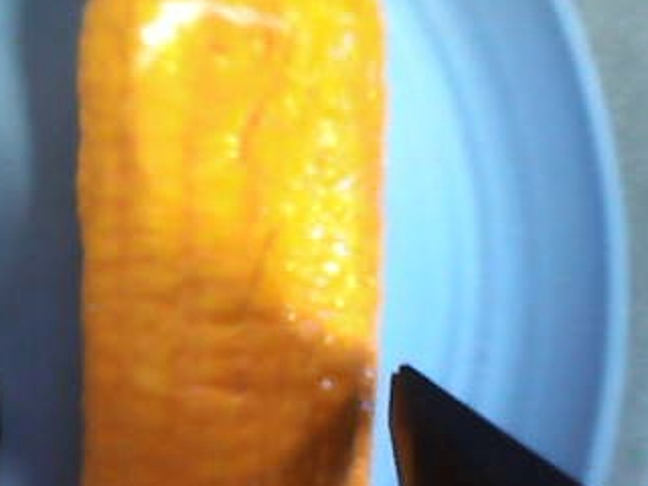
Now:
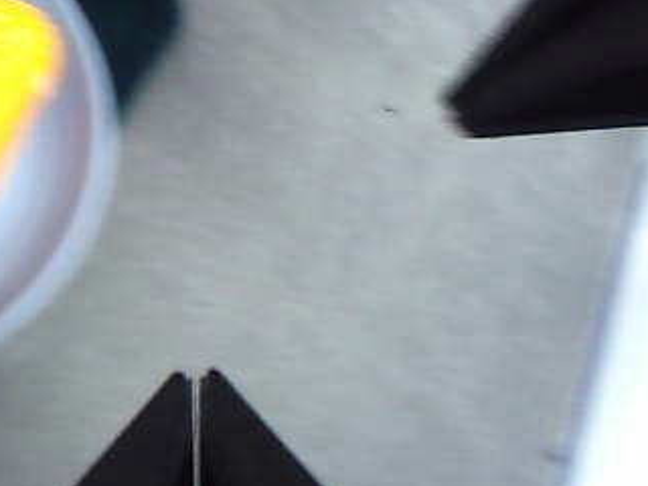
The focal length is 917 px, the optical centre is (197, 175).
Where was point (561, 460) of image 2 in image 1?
out of view
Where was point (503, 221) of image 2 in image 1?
[647, 78]
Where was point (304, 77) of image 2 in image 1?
out of view
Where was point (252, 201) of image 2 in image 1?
hidden
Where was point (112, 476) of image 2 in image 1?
on the gripper
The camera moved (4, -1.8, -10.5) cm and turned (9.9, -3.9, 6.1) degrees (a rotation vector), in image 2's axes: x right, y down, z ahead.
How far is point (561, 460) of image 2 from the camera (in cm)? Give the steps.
Match in image 1: out of view, so can't triangulate
Depth by eye ≈ 38.7 cm
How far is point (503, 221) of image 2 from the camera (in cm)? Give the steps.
Match in image 1: (647, 78)
Lens distortion: small
Without the rotation = (647, 78) rotated by (-9.9, 3.9, -6.1) degrees = (718, 184)
Parallax in x = 718 - 503 = 215 px
Pixels from centre = 718 - 197 = 521 px
Depth = (focal length × move right - pixels from centre × move ahead) / parallax = (917 × 4 - 521 × (-10.5)) / 215 = (3668 - (-5470.5)) / 215 = 9138.5 / 215 = 42.5 cm
